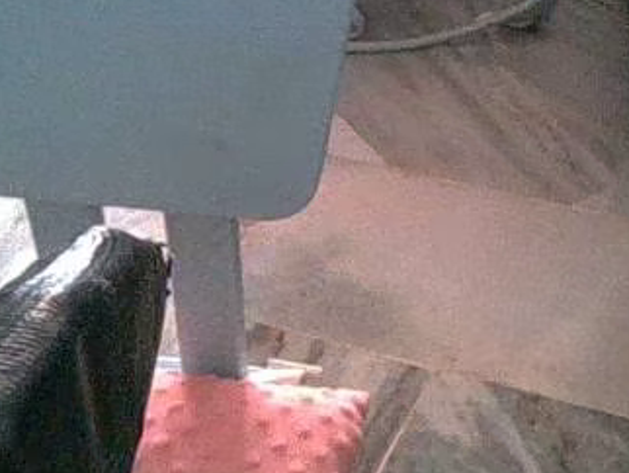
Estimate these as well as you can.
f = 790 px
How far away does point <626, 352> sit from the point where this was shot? 37.3 in
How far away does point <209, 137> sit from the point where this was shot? 17.8 in
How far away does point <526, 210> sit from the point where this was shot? 43.0 in
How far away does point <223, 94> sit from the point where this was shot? 16.9 in
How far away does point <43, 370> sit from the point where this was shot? 2.7 in
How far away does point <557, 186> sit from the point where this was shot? 44.0 in
